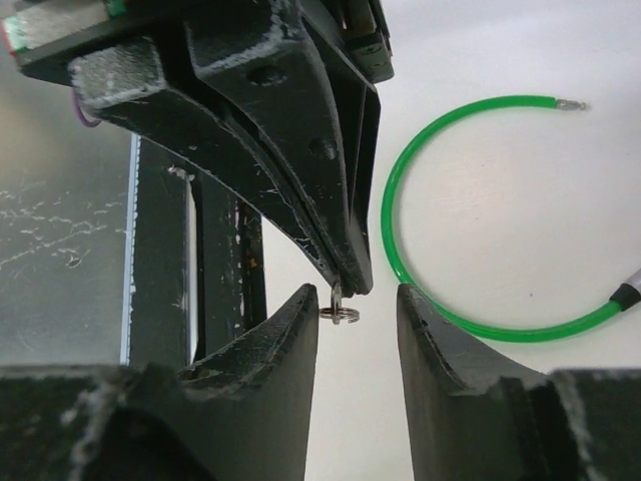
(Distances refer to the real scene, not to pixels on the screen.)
point (403,121) distance from point (213,92) ... 43.6 centimeters.
point (192,214) distance from point (56,40) ... 42.1 centimeters.
point (407,207) distance from point (0,452) ... 44.8 centimeters.
d_depth(point (403,121), point (0,452)) ... 47.1 centimeters.
nearer of point (192,214) and point (56,40) ... Point (56,40).
depth at point (347,236) ... 14.5 centimeters.
